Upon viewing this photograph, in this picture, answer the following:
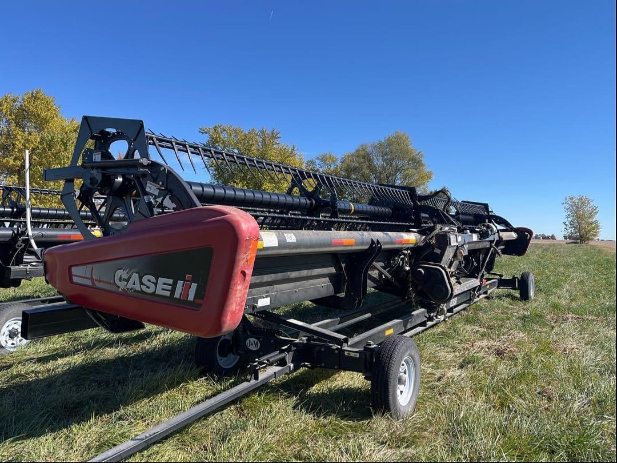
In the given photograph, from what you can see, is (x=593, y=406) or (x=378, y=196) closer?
(x=593, y=406)

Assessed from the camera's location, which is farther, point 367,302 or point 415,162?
point 415,162

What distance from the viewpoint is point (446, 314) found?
5684 mm

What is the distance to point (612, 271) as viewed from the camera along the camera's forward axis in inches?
387

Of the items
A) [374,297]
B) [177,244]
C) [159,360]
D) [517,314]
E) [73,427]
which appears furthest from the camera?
[374,297]

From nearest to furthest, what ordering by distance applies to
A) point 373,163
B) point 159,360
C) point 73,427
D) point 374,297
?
point 73,427, point 159,360, point 374,297, point 373,163

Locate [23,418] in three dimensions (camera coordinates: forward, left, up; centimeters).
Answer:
(321, 223, -146)

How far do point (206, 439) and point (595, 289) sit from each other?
837cm

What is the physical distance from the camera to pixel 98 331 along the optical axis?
230 inches

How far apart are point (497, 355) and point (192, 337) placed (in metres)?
3.77

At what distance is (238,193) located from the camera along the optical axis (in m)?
4.30

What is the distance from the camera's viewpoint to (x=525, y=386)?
3719 mm

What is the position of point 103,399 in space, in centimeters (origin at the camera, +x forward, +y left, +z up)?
(361, 180, -148)

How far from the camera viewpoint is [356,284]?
4156mm

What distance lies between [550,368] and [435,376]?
3.72 feet

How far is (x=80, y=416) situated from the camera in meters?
3.29

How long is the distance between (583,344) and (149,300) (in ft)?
15.8

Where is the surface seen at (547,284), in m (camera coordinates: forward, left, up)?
(9.70, -5.64, -1.26)

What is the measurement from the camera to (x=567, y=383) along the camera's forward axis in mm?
3689

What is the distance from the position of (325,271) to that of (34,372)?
3.23m

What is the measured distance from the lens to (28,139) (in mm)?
17344

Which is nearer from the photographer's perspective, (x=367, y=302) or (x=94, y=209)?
(x=94, y=209)

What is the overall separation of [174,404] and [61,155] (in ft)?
53.0
